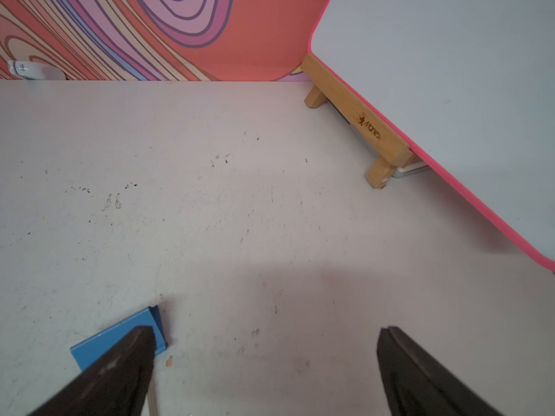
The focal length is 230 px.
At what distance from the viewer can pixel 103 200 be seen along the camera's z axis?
24.1 centimetres

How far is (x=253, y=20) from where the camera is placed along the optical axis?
14.78 inches

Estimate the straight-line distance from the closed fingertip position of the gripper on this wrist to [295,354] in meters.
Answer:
0.090

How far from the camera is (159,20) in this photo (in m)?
0.371

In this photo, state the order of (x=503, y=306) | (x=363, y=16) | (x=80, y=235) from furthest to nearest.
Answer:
1. (x=363, y=16)
2. (x=80, y=235)
3. (x=503, y=306)

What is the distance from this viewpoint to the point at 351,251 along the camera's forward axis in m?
0.217

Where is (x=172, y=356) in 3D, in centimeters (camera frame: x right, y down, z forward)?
(-7.5, 9.9, 16.6)

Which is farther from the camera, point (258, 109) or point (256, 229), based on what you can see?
point (258, 109)

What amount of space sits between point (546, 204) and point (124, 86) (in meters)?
0.507

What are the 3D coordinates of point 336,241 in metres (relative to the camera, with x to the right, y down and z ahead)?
(0.056, 0.029, 0.223)

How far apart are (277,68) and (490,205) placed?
1.224ft

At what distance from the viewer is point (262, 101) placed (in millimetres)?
356

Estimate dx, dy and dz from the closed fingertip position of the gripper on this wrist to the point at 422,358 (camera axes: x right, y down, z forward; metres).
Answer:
(0.047, -0.006, -0.021)

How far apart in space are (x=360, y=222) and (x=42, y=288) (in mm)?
286

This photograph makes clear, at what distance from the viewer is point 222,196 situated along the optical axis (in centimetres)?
25.0

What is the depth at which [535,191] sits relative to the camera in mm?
158

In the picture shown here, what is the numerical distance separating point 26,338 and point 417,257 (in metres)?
0.320

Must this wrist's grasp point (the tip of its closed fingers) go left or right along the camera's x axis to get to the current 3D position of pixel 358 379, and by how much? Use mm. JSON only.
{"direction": "right", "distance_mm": 57}

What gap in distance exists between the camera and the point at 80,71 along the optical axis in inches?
16.38

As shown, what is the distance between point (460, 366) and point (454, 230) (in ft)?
0.379

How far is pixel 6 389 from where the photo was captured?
0.152 m

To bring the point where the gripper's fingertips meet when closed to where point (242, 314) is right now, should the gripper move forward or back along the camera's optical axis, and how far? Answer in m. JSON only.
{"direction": "forward", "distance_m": 0.088}

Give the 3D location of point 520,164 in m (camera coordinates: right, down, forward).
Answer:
(0.167, -0.028, 0.163)

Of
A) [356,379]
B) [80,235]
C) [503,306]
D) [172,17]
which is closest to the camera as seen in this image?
[356,379]

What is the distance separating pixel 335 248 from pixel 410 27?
0.682ft

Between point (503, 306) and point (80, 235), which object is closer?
point (503, 306)

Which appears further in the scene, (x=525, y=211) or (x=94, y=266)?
(x=94, y=266)
